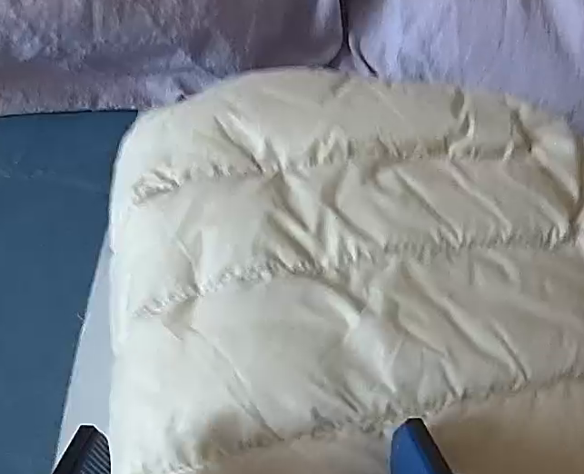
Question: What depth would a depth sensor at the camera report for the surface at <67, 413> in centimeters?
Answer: about 21.1 centimeters

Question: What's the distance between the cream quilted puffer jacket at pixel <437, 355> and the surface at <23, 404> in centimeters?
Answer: about 17.0 centimeters

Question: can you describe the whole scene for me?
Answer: a puffy cream quilted item, maybe a jacket, lies spread out and fills most of the view. there's purplish fabric behind it and a dark blue-green surface on the left. two dark gripper tips poke in from the bottom edge.

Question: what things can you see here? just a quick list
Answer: cream quilted padded item, purplish fabric, dark blue-green surface, two dark gripper tips

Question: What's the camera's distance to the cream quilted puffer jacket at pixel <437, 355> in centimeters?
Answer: about 13.8 centimeters

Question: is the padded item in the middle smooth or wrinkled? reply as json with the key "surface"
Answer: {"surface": "wrinkled"}

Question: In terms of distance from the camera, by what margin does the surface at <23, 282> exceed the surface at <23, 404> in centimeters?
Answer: about 4.3 centimeters

